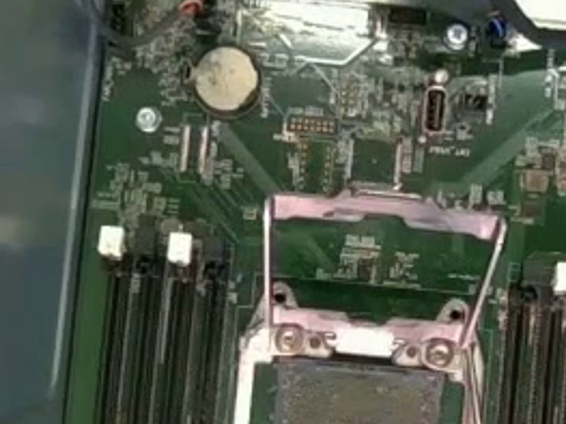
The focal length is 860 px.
What is the Euclidean distance between the surface at [541, 44] and the motherboard at [377, 115]? Tell me briefly. -> roughly 54 mm
How far back from the lens is the motherboard at [377, 115]? Tell me briefly. -> 272 mm, roughly.
What depth does the camera see the surface at [233, 366] at? Tell me briefly. -> Around 265 mm.
So how far away from us is the surface at [334, 375] in this picture? Tell me briefly. -> Estimated at 261 mm.
Depth estimate for the surface at [375, 26], please. Tell me briefly. -> Maybe 274 mm.
how far between the surface at [171, 313] and the surface at [207, 382]
Tell me briefly. -> They're about 24 mm apart.
Please tell me the depth of the surface at [207, 382] as seen from the camera. Tell me briefly. -> 265 mm, roughly.
Could you check if the surface at [541, 44] is closer to the camera than 600 mm? Return a boolean. -> True
